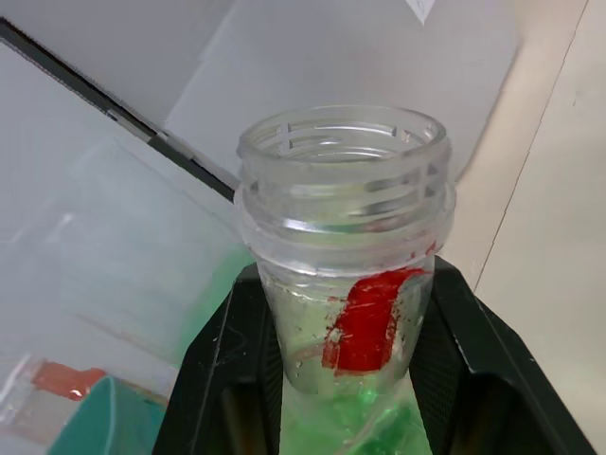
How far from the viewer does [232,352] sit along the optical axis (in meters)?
0.061

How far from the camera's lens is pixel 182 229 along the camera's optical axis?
1.266 feet

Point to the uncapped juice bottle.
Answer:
[346,255]

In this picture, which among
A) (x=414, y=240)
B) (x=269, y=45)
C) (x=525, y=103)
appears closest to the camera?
(x=414, y=240)

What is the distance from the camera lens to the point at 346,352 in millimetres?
66

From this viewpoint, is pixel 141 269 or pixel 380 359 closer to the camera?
pixel 380 359

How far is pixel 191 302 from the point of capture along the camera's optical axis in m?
0.370

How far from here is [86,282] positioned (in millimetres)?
336

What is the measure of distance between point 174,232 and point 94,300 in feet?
0.311

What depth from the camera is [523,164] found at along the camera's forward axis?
29.8 cm

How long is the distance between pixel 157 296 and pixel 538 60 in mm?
438

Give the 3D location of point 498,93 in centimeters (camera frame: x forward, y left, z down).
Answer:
(33.6, -17.6, -11.8)

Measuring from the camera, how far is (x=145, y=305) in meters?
0.355

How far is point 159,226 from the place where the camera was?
14.57 inches

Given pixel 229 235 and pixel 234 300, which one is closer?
pixel 234 300

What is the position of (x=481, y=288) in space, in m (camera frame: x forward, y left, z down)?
(0.255, -0.122, 0.044)

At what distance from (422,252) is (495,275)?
22.3cm

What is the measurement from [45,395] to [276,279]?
0.394 m
